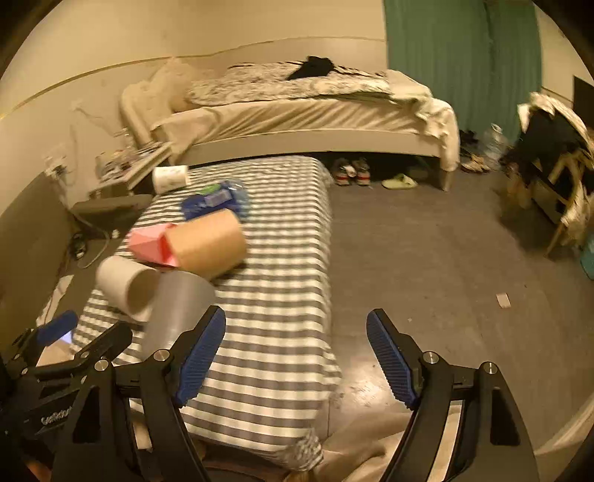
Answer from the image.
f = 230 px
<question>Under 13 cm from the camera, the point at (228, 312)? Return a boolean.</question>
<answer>False</answer>
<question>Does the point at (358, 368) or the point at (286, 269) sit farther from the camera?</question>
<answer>The point at (358, 368).</answer>
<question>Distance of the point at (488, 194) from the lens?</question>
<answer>About 126.1 cm.</answer>
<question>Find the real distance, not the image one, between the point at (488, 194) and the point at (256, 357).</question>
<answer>About 190.8 cm.</answer>
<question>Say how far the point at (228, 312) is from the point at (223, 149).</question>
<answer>About 123.9 cm.</answer>
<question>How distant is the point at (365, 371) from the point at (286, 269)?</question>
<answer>About 54.0 cm.</answer>
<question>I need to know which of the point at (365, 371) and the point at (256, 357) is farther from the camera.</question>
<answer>The point at (365, 371).</answer>
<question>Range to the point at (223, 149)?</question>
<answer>About 123.1 cm.</answer>
